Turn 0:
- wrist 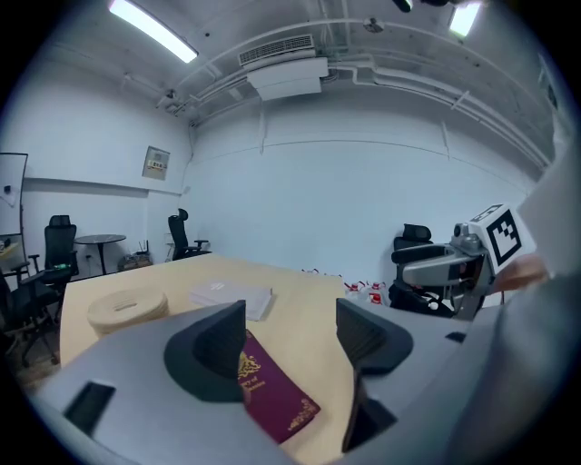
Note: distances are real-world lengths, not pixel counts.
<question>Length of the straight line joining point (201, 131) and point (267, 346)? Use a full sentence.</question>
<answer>As the crow flies, point (201, 131) to point (267, 346) is 3.55 m.</answer>
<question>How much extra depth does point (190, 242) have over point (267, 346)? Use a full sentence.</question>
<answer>The additional distance from the camera to point (190, 242), beyond point (267, 346), is 2.02 m.</answer>
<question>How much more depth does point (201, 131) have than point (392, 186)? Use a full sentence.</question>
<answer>The additional distance from the camera to point (201, 131), beyond point (392, 186), is 0.85 m.</answer>
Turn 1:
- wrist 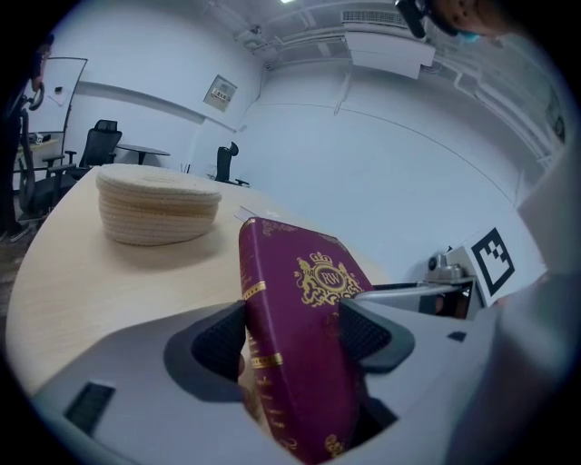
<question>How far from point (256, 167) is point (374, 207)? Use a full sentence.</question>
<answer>A string stretched from point (374, 207) to point (256, 167) would measure 1.84 m.</answer>
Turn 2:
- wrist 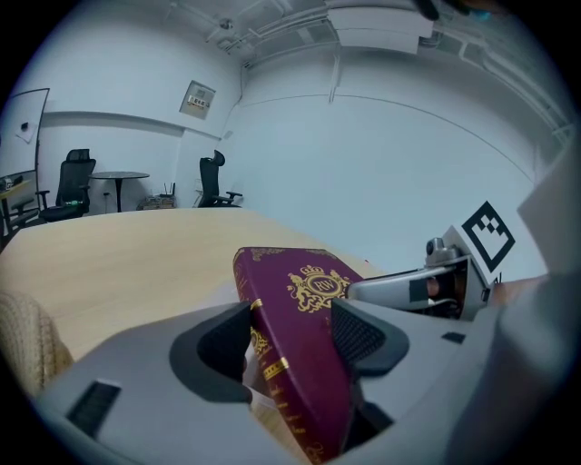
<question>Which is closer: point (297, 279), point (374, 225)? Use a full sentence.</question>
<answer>In the comparison between point (297, 279) and point (374, 225), the closer to the camera is point (297, 279).</answer>
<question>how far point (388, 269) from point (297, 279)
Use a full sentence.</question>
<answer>The Euclidean distance from point (388, 269) to point (297, 279) measures 1.39 m.</answer>
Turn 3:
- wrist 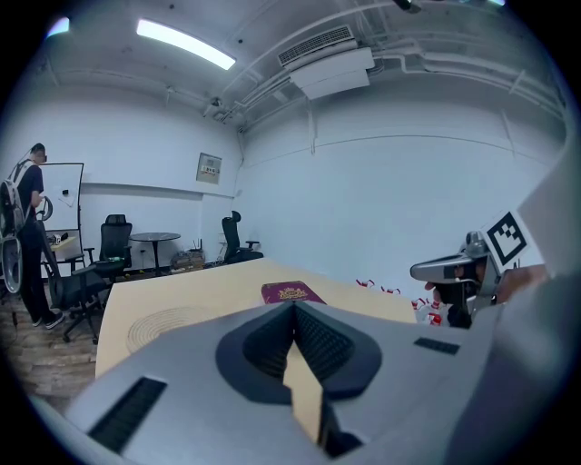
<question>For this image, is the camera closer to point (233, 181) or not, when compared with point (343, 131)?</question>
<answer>No</answer>
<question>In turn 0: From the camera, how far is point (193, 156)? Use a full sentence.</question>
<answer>The image puts point (193, 156) at a depth of 2.22 m.</answer>
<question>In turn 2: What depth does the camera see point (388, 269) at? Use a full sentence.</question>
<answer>From where the picture was taken, point (388, 269) is about 1.12 m away.</answer>
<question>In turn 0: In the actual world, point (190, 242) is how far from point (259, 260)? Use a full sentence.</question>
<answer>The straight-line distance between point (190, 242) and point (259, 260) is 1.57 m.</answer>
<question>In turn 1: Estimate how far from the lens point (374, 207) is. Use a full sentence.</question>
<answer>The camera sees point (374, 207) at a depth of 1.33 m.</answer>
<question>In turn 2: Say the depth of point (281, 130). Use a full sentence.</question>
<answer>Judging by eye, point (281, 130) is 1.48 m from the camera.</answer>
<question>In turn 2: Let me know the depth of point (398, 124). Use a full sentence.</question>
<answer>Looking through the camera, point (398, 124) is about 0.87 m away.</answer>
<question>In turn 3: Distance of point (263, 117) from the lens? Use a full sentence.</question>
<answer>Judging by eye, point (263, 117) is 2.10 m from the camera.</answer>
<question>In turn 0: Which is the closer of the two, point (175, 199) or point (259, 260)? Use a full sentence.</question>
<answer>Between point (259, 260) and point (175, 199), the nearer to the camera turns out to be point (259, 260).</answer>
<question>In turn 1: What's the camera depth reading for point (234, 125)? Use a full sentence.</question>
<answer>From the lens, point (234, 125) is about 2.10 m away.</answer>
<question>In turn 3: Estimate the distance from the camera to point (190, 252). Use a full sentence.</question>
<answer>In camera coordinates, point (190, 252) has a depth of 2.09 m.</answer>
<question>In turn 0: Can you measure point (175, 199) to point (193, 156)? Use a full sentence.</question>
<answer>Measured point to point, point (175, 199) and point (193, 156) are 0.94 m apart.</answer>
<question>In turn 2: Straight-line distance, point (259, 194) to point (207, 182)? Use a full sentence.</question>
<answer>The segment joining point (259, 194) and point (207, 182) has a length of 0.67 m.</answer>
